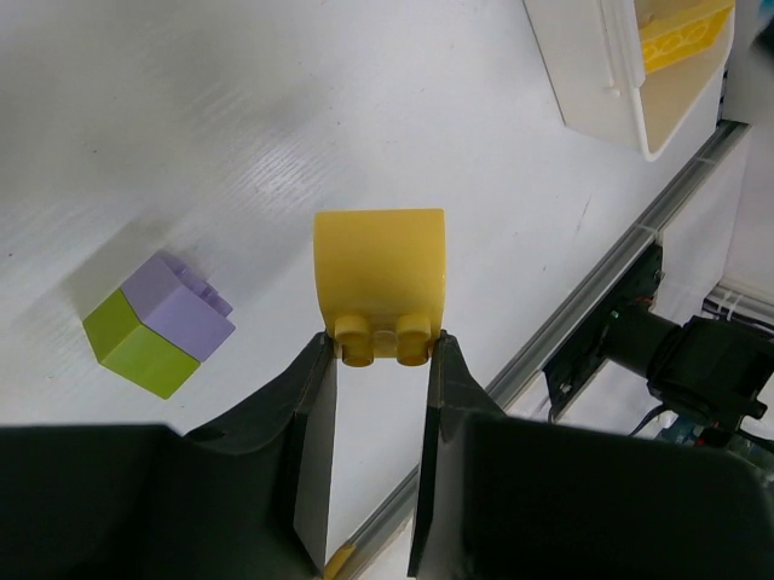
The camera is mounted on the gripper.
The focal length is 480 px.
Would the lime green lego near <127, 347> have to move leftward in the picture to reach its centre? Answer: No
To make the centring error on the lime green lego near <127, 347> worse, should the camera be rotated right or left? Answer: Right
